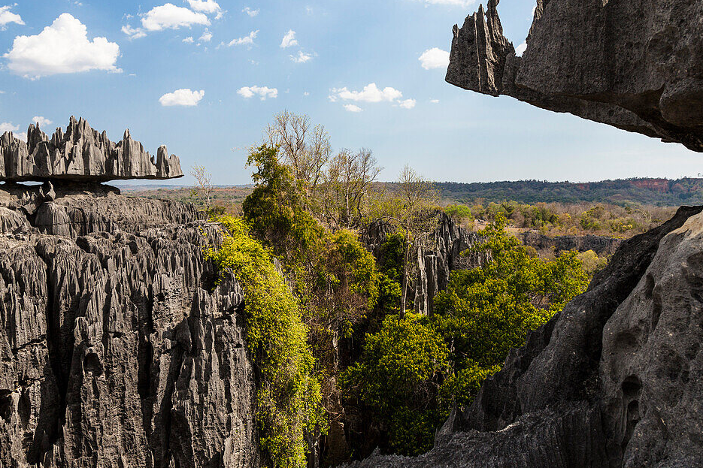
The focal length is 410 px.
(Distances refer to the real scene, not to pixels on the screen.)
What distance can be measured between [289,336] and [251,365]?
1.28 metres

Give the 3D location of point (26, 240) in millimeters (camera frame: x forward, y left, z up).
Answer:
(9814, 7959, -162)

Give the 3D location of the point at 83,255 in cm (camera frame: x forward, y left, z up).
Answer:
(963, 640, -52)

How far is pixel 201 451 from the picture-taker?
9.69 meters

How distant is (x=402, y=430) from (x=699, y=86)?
40.6 ft

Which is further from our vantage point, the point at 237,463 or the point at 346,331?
the point at 346,331

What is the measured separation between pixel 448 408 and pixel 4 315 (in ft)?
40.0

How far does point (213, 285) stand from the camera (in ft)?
36.3

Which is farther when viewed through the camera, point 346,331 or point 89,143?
point 346,331

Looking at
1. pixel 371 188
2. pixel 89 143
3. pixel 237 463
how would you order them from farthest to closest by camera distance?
pixel 371 188
pixel 89 143
pixel 237 463

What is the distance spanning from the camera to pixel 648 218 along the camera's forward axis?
187 feet

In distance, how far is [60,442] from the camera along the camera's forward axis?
28.0 ft

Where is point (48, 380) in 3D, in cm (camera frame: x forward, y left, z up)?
(861, 642, -309)

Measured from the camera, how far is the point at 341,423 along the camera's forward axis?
51.9 ft

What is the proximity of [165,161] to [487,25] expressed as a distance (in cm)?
1282

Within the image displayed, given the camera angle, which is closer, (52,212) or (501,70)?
(501,70)

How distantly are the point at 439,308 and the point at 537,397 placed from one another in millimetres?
11445

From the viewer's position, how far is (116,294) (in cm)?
925

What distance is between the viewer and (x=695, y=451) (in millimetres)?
3705

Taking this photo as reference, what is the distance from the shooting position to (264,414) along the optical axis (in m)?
10.9

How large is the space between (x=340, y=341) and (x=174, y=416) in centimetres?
1131

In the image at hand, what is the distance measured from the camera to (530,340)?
8.25 metres

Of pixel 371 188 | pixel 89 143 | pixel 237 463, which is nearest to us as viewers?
pixel 237 463
